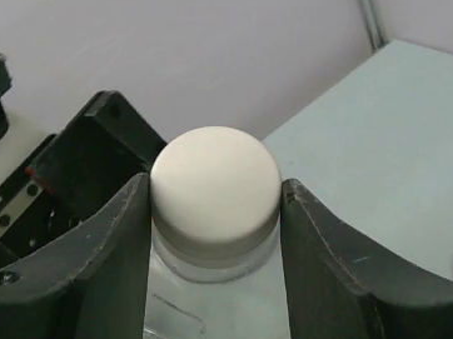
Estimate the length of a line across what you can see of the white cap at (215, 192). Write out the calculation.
Actual size: about 4.1 cm
Edges: (215, 126), (215, 267)
Size in the image = 267 - 126 = 141 px
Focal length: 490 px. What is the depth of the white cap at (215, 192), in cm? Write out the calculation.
Depth = focal length * actual size / size in the image = 490 * 4.1 / 141 = 14.2 cm
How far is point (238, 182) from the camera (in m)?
0.136
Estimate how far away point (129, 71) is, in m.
0.858
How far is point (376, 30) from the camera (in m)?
1.073
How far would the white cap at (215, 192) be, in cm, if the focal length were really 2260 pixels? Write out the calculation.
Depth = focal length * actual size / size in the image = 2260 * 4.1 / 141 = 65.7 cm
